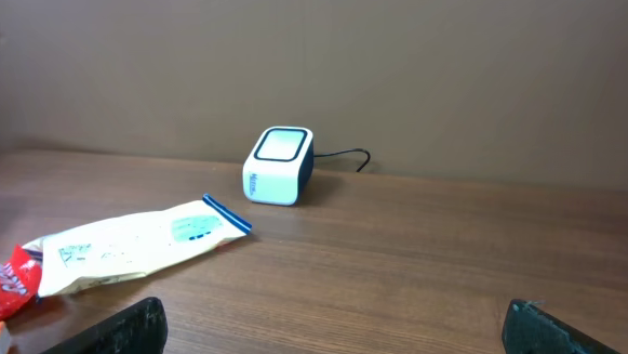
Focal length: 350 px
To grab the white pouch, should the gripper head left or right in the camera's view?
left

If someone said the camera shows the white pouch on the gripper's left, would you disagree or agree?
agree

If the red snack bag at pixel column 17, row 274 were pushed sideways toward the image's nearest edge, would it go left or right?
left

